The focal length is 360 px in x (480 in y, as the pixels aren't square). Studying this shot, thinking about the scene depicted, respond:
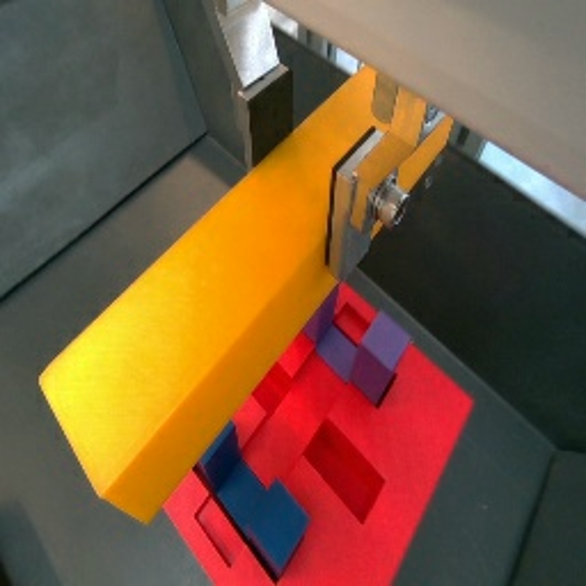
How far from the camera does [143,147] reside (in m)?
0.494

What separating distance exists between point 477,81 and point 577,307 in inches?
12.25

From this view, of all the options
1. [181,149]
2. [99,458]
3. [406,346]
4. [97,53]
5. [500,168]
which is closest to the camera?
[99,458]

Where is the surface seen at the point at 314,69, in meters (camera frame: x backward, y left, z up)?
(-0.377, -0.030, 0.178)

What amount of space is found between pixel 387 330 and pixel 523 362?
16.3 centimetres

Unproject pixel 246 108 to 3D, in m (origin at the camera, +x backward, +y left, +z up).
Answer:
(-0.124, 0.014, 0.048)

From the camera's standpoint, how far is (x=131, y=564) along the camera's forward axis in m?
0.310

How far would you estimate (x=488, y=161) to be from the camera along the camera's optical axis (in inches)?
12.17

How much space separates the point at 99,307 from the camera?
16.40 inches

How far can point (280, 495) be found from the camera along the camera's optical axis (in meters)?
0.237

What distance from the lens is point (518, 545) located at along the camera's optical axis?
326mm

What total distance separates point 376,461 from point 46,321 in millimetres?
376

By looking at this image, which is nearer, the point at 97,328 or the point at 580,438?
the point at 97,328

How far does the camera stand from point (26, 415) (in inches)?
14.22

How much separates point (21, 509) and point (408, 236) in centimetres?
41.9

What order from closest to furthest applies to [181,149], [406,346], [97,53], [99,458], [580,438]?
[99,458]
[406,346]
[580,438]
[97,53]
[181,149]

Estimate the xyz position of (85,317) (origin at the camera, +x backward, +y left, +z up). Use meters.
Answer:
(-0.411, 0.232, -0.021)

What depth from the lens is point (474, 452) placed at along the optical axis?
36.0cm

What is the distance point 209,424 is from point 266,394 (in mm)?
246

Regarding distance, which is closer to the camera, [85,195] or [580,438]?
[580,438]

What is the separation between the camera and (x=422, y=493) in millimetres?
290

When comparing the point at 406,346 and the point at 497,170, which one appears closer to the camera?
the point at 406,346

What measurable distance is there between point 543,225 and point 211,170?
0.403 metres
